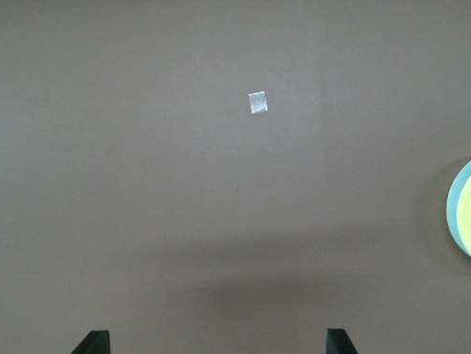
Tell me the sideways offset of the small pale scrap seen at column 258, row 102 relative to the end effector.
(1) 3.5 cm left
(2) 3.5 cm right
2
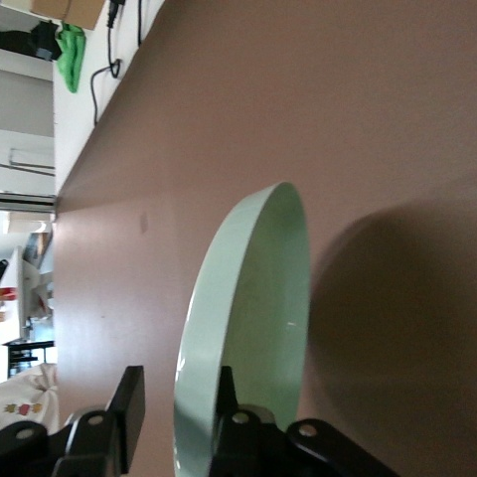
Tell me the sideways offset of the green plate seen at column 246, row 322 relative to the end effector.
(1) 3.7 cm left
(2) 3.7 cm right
2
